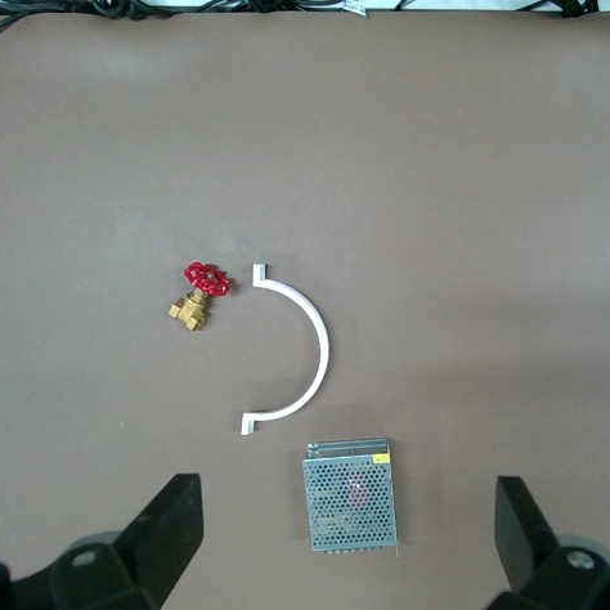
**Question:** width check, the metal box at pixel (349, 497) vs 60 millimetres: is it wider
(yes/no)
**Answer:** yes

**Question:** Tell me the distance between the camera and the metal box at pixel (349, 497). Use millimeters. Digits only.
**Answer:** 569

